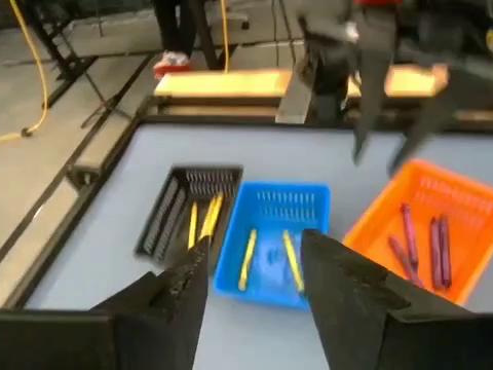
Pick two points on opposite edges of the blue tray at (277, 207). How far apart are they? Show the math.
True span ≈ 15.1 cm
Edge pixels: (258, 303), (289, 184)
Apparent span = sqrt((289 - 258)^2 + (303 - 184)^2) = 123 px
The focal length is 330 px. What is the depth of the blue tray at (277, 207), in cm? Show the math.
Distance = focal length * true span / apparent span = 330 * 15.1 / 123 = 40.5 cm
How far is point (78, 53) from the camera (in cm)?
317.3
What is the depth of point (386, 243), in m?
0.394
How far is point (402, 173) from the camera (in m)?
0.393
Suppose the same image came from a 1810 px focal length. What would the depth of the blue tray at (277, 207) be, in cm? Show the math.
Distance = focal length * true span / apparent span = 1810 * 15.1 / 123 = 222.2 cm
